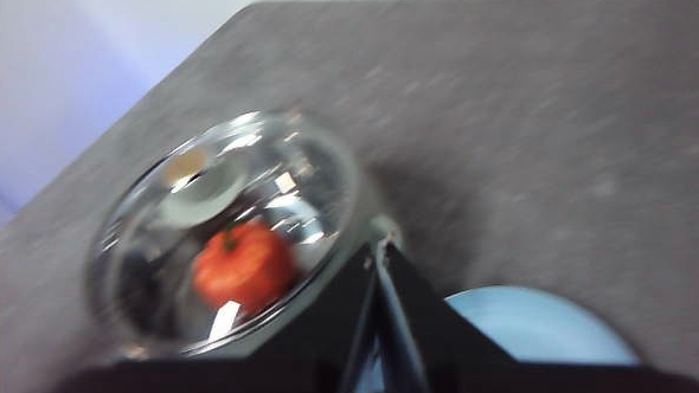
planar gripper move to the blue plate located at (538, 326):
12.3 cm to the right; 19.8 cm down
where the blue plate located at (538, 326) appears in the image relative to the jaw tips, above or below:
below
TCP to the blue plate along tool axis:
21.7 cm
